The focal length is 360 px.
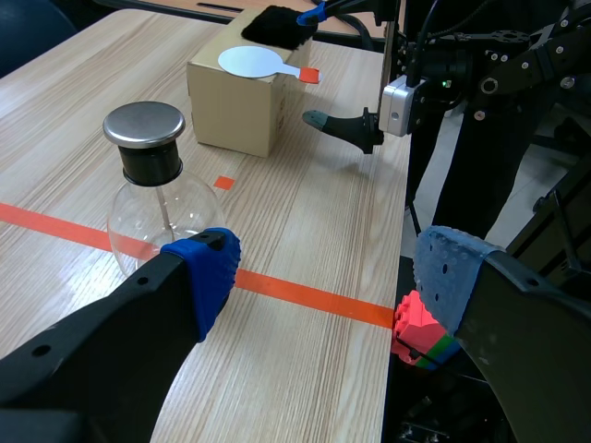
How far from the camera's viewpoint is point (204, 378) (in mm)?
275

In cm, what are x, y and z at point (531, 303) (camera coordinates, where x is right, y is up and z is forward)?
(5.3, -1.7, 8.1)

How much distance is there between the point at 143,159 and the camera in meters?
0.229

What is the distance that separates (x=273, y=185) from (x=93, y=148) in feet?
0.740

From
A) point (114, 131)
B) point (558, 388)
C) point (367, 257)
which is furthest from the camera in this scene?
point (367, 257)

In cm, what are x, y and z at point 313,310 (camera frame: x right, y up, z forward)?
(1.3, -7.2, 31.9)

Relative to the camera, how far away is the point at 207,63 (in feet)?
1.261

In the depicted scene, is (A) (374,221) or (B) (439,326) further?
(A) (374,221)

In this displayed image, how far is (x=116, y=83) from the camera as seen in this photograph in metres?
0.531

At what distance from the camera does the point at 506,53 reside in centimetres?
33.3

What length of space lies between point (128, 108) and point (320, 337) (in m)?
0.224

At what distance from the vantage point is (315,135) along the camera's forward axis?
1.587 feet

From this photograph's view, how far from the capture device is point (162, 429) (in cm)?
25.2

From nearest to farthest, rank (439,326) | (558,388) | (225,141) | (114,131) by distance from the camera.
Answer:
(558,388) → (114,131) → (439,326) → (225,141)

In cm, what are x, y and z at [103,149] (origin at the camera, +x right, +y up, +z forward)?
(-23.5, 9.7, 43.7)

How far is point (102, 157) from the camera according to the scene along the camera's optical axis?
1.400 feet

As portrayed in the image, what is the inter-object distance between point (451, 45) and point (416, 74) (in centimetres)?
7.2

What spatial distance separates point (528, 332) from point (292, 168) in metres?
0.373

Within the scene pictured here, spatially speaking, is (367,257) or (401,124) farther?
(367,257)

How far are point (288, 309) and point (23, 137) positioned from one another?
395 millimetres

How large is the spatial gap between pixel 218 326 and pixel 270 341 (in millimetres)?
45

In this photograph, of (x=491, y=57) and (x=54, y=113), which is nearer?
(x=491, y=57)

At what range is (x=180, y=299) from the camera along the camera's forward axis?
0.101m
